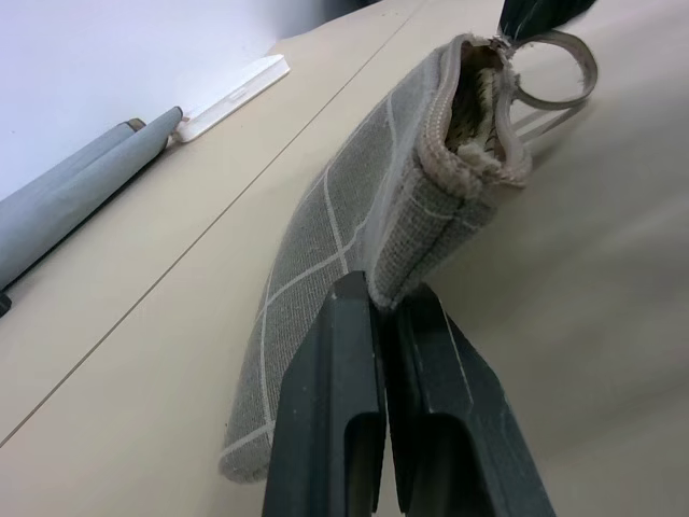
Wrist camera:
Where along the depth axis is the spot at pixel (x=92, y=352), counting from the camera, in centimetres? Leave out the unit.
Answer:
26.3
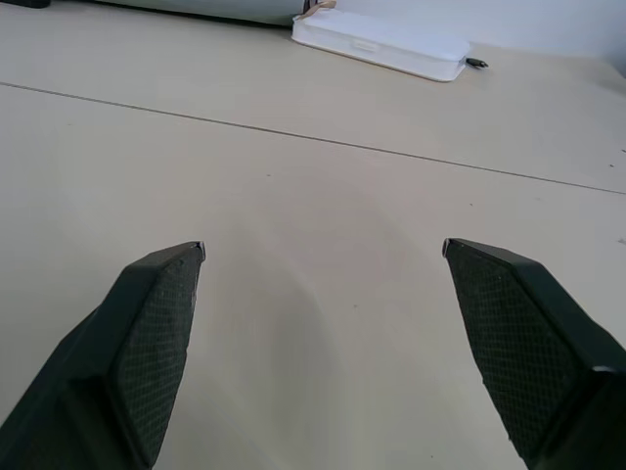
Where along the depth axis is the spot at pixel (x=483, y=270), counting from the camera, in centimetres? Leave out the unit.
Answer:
8.2
